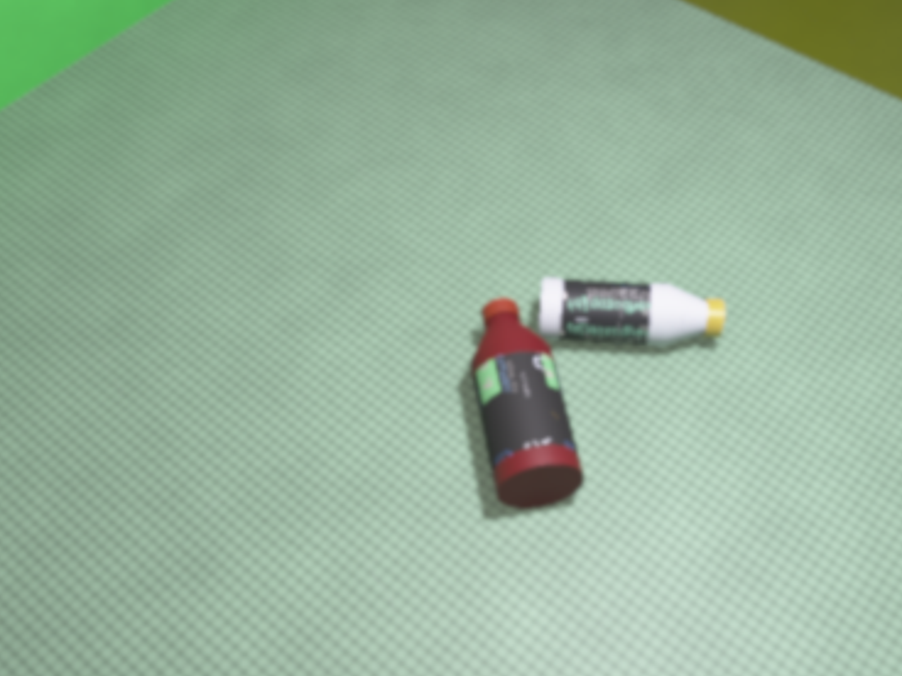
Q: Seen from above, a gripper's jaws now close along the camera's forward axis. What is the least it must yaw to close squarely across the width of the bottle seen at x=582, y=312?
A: 6°
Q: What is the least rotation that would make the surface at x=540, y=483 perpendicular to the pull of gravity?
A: 90°
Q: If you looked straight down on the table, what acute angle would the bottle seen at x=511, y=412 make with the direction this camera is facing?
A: 5°
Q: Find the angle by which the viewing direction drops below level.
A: 53°
